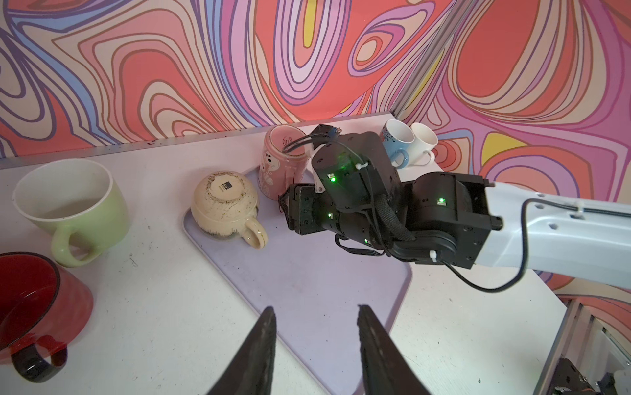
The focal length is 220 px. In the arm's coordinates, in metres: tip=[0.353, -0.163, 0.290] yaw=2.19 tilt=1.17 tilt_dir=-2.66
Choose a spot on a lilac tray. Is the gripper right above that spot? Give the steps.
Lilac tray: pixel (301, 276)
Spot straight below the gripper: (252, 367)
Offset right in the image: about 0.062 m
Offset up in the image: about 0.119 m
Image right, in the arm's axes = (cos(yaw), sin(yaw)) = (cos(2.19), sin(2.19)) = (-0.580, 0.814)
Image up, in the arm's axes = (-sin(yaw), cos(yaw)) = (-0.814, -0.580)
Move = offset right * image right + offset up * image up = 0.062 * (-0.580, 0.814) + 0.119 * (-0.814, -0.580) = (-0.133, -0.019) m
Goal = tip + move = (0.353, -0.163) + (-0.133, -0.019) = (0.220, -0.182) m
Distance to move = sqrt((-0.133)^2 + (-0.019)^2) = 0.134 m
Lined up (within 0.02 m)? 0.134 >= 0.02, so no
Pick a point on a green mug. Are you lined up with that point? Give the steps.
Green mug: pixel (69, 196)
Spot straight below the gripper: (252, 367)
Offset right in the image: about -0.270 m
Offset up in the image: about 0.164 m
Image right, in the arm's axes = (cos(yaw), sin(yaw)) = (cos(2.19), sin(2.19)) = (-0.580, 0.814)
Image up, in the arm's axes = (-sin(yaw), cos(yaw)) = (-0.814, -0.580)
Move = offset right * image right + offset up * image up = -0.270 * (-0.580, 0.814) + 0.164 * (-0.814, -0.580) = (0.023, -0.315) m
Goal = tip + move = (0.353, -0.163) + (0.023, -0.315) = (0.376, -0.478) m
Distance to move = sqrt(0.023^2 + (-0.315)^2) = 0.316 m
Lined up (within 0.02 m)? 0.316 >= 0.02, so no
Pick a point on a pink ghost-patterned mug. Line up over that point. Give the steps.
Pink ghost-patterned mug: pixel (281, 169)
Spot straight below the gripper: (252, 367)
Offset right in the image: about -0.004 m
Offset up in the image: about 0.247 m
Image right, in the arm's axes = (cos(yaw), sin(yaw)) = (cos(2.19), sin(2.19)) = (-0.580, 0.814)
Image up, in the arm's axes = (-sin(yaw), cos(yaw)) = (-0.814, -0.580)
Move = offset right * image right + offset up * image up = -0.004 * (-0.580, 0.814) + 0.247 * (-0.814, -0.580) = (-0.199, -0.147) m
Goal = tip + move = (0.353, -0.163) + (-0.199, -0.147) = (0.154, -0.310) m
Distance to move = sqrt((-0.199)^2 + (-0.147)^2) = 0.247 m
Already lined up (within 0.02 m)? 0.247 >= 0.02, so no
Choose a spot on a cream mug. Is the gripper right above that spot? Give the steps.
Cream mug: pixel (224, 209)
Spot straight below the gripper: (252, 367)
Offset right in the image: about -0.076 m
Offset up in the image: about 0.166 m
Image right, in the arm's axes = (cos(yaw), sin(yaw)) = (cos(2.19), sin(2.19)) = (-0.580, 0.814)
Image up, in the arm's axes = (-sin(yaw), cos(yaw)) = (-0.814, -0.580)
Move = offset right * image right + offset up * image up = -0.076 * (-0.580, 0.814) + 0.166 * (-0.814, -0.580) = (-0.091, -0.158) m
Goal = tip + move = (0.353, -0.163) + (-0.091, -0.158) = (0.262, -0.321) m
Distance to move = sqrt((-0.091)^2 + (-0.158)^2) = 0.182 m
Lined up (within 0.02 m)? 0.182 >= 0.02, so no
